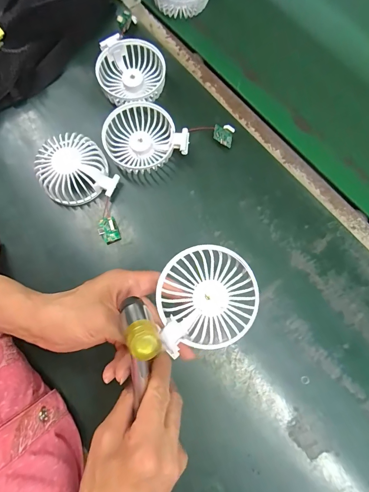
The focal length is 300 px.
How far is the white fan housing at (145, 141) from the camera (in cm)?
39.3
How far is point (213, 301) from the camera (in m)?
0.266
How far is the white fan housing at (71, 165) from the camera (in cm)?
38.2
